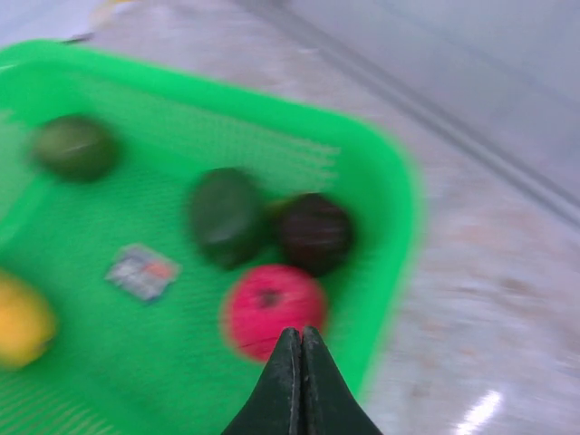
the dark green fruit at column 228, row 219 grip opening (centimetres): 5.2
farther target (the green basket at column 131, row 366, the red fruit at column 275, row 298): green basket
measured depth of the yellow fruit at column 27, row 317 (centimetres): 25.8
the red fruit at column 275, row 298 distance from the yellow fruit at column 27, row 317 (centimetres): 19.2
